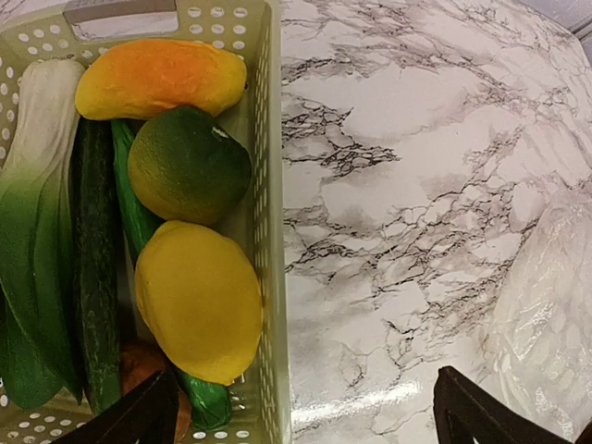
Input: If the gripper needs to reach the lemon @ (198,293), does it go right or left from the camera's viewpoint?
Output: left
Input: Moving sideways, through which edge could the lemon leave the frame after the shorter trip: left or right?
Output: left
